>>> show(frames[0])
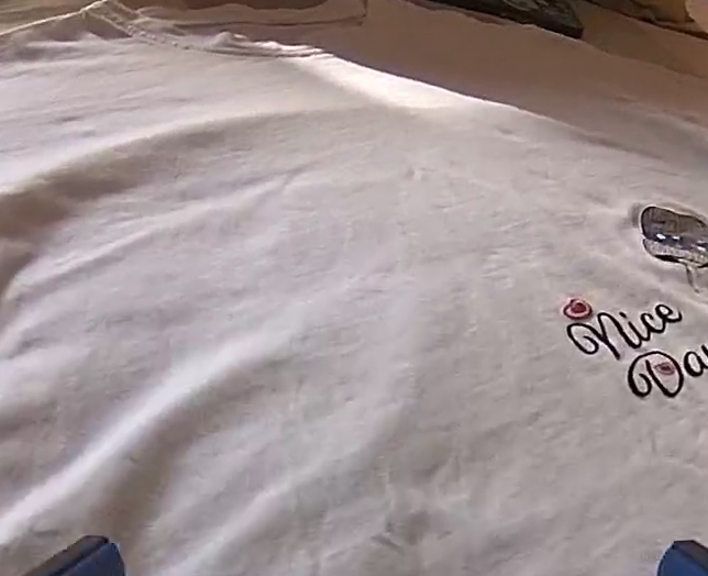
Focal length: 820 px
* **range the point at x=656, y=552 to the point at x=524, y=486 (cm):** 4.5
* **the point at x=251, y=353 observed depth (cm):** 25.5
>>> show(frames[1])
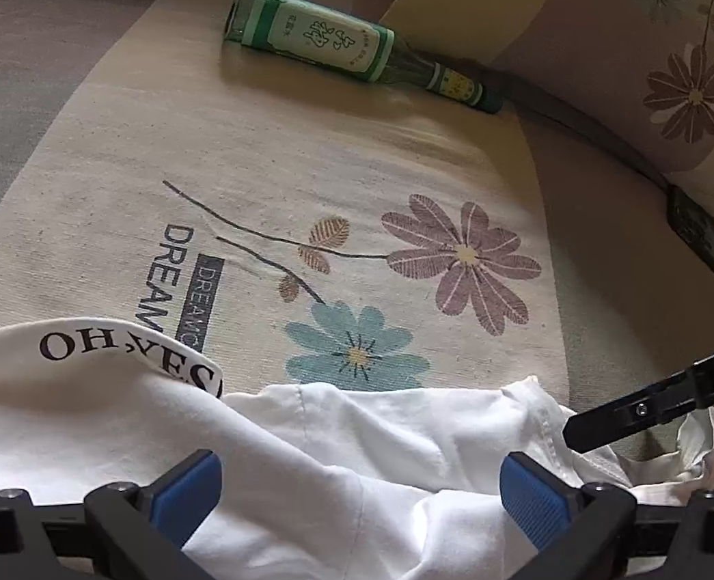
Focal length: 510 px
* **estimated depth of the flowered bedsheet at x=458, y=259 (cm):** 31.6
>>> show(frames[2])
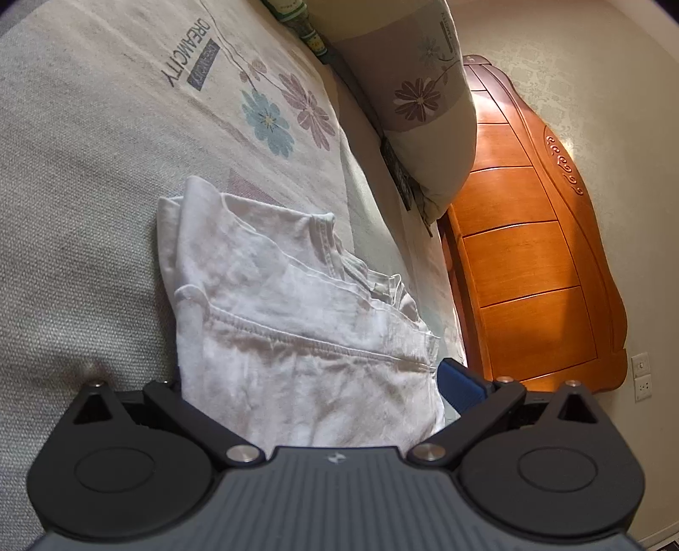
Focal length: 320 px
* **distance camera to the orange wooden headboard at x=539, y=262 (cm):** 92.5
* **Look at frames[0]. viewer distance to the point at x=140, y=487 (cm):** 20.7
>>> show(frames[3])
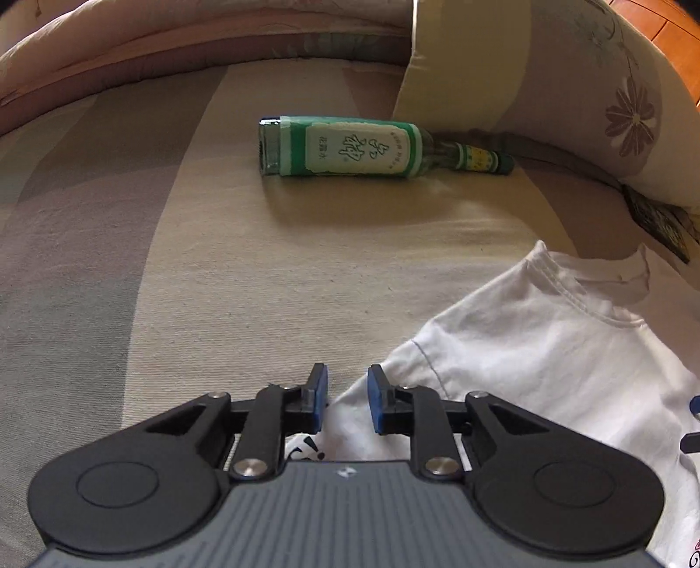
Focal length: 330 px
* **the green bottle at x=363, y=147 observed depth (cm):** 23.3
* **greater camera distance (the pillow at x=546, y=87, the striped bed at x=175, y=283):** pillow
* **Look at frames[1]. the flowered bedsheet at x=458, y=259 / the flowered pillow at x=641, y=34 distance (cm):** 30.4
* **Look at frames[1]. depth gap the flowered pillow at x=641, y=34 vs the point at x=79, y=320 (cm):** 17.8
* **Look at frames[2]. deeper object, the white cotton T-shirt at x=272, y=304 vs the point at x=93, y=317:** white cotton T-shirt at x=272, y=304
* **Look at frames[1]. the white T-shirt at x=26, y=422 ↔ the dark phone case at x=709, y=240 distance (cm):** 60.5
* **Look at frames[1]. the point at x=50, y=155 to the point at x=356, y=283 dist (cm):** 19.8
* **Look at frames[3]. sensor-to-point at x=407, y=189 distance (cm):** 26.0
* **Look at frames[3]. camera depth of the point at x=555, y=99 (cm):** 24.1
